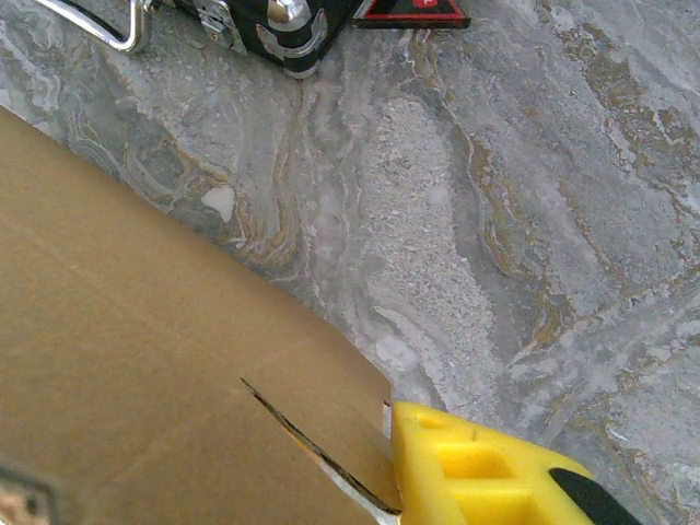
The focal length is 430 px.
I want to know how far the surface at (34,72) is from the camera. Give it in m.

roughly 0.268 m

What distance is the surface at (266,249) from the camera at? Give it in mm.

roughly 246 mm

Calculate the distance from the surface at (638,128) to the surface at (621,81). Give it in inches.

roughly 1.2 in

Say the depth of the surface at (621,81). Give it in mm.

roughly 252 mm

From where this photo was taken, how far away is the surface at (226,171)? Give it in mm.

roughly 254 mm

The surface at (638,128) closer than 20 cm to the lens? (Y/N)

N

